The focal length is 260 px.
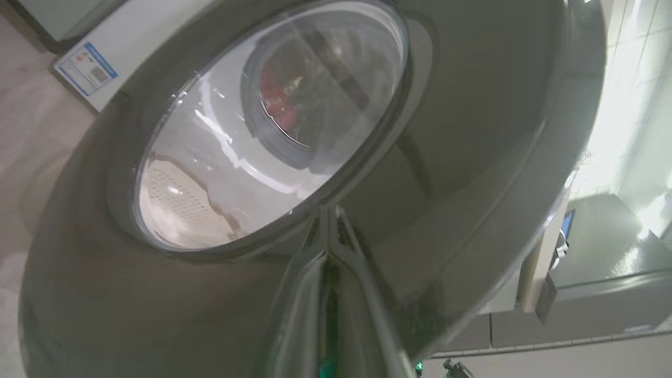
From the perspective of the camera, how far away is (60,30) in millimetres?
427

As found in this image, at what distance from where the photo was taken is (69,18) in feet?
1.350

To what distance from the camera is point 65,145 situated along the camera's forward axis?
49.4cm

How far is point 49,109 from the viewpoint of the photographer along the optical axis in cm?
47.8

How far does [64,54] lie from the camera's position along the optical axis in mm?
457

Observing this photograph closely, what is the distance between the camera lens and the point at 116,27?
0.415 m

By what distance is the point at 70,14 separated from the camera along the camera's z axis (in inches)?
16.02

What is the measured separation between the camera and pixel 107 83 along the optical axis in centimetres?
49.0
